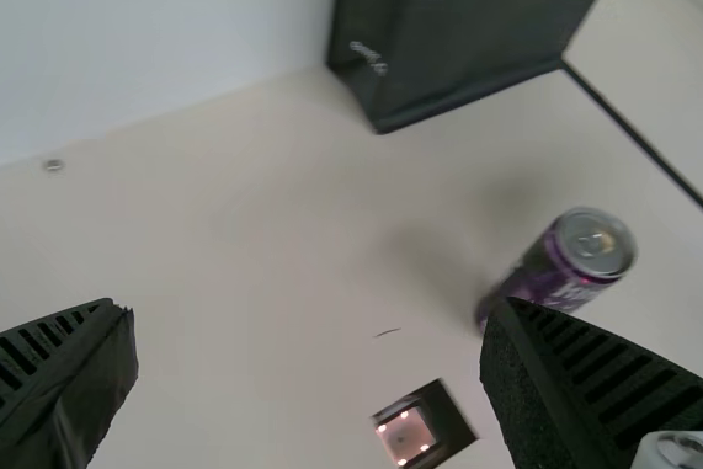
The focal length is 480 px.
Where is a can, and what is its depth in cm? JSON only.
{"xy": [553, 275], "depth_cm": 32.9}
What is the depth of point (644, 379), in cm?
8.2
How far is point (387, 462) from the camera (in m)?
0.38
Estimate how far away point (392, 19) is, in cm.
44.9
